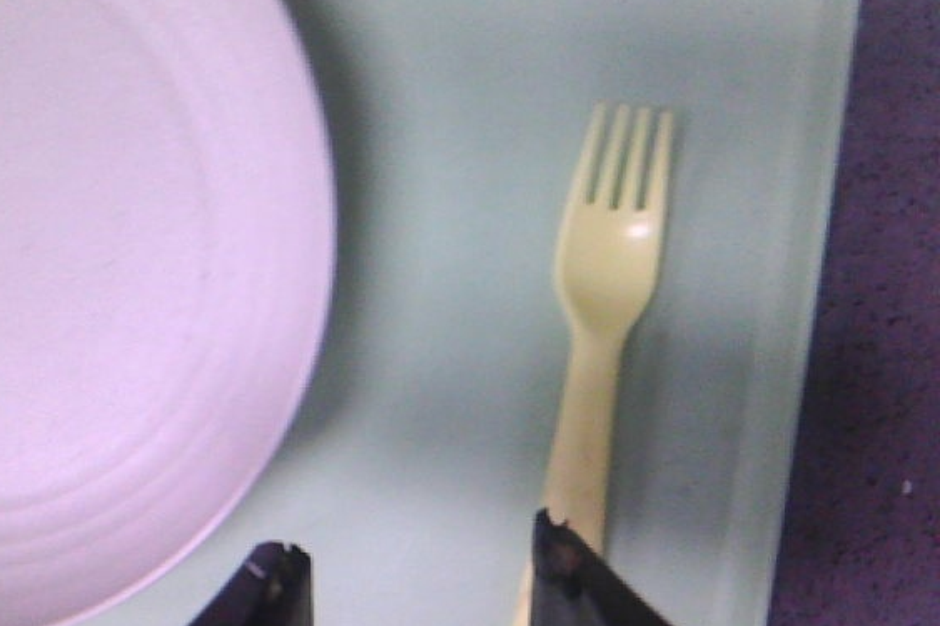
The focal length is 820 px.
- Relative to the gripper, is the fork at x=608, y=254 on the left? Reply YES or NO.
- NO
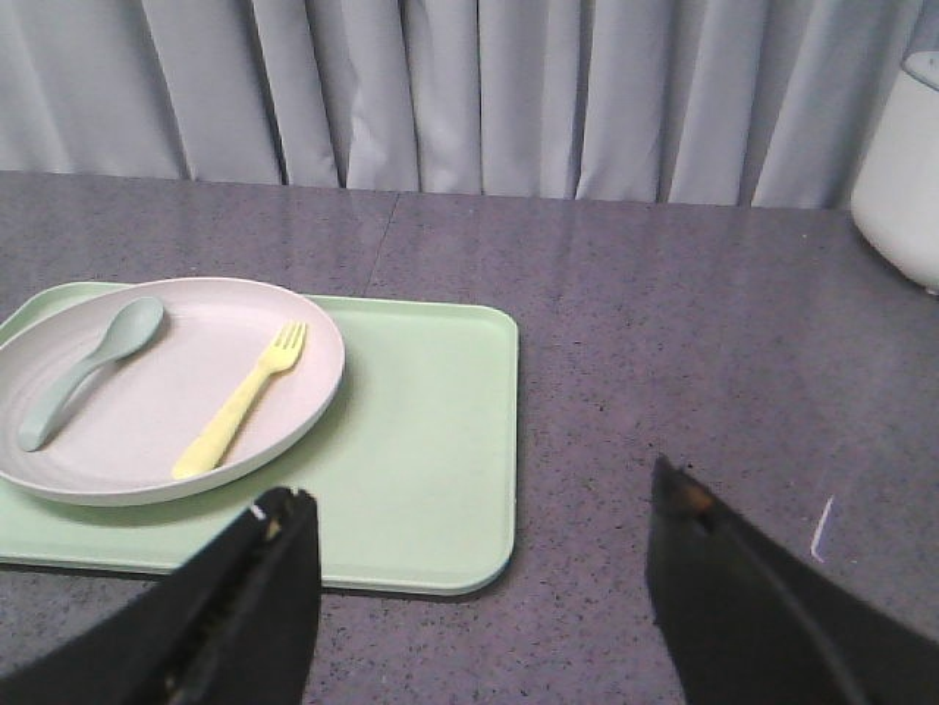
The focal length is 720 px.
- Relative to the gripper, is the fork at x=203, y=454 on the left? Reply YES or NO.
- YES
